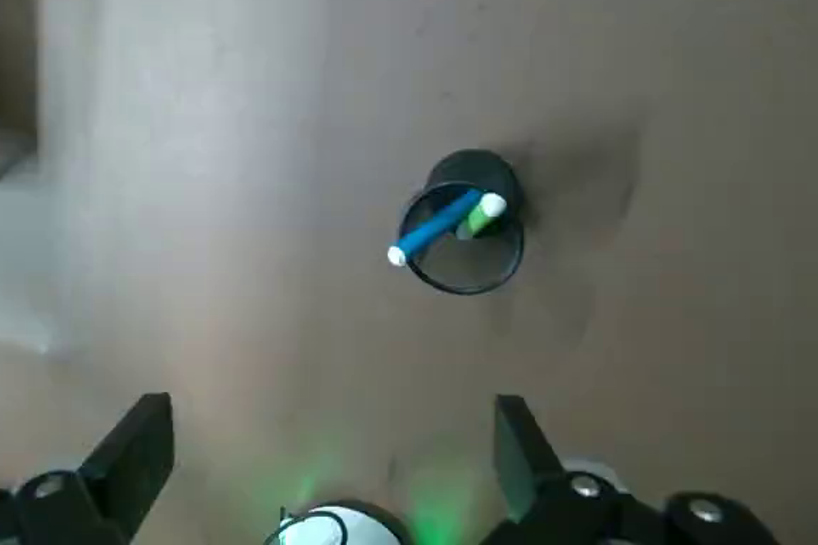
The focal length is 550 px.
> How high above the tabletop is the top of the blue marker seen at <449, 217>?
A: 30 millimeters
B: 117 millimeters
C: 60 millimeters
B
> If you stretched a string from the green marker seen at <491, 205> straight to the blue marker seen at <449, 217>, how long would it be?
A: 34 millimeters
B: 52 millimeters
A
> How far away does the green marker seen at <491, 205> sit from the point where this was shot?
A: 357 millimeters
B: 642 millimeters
A
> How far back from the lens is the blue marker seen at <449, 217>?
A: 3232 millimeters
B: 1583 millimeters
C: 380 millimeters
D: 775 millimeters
C
